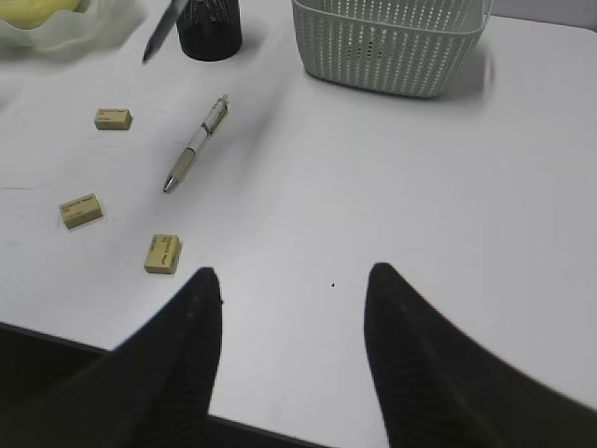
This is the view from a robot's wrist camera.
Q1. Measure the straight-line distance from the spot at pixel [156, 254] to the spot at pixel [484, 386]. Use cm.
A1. The distance of the spot at pixel [156, 254] from the spot at pixel [484, 386] is about 32.7 cm.

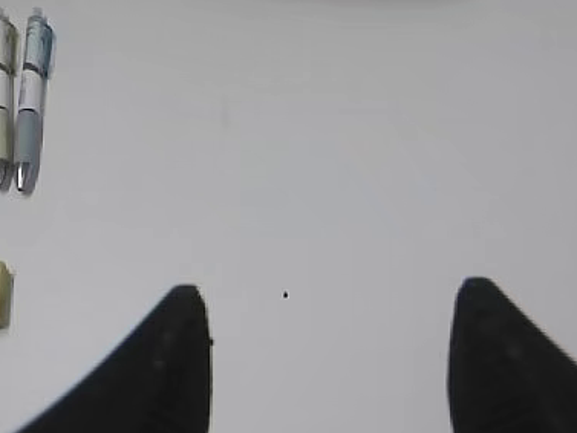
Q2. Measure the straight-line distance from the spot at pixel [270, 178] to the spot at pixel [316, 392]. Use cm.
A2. The distance of the spot at pixel [270, 178] from the spot at pixel [316, 392] is about 12.1 cm.

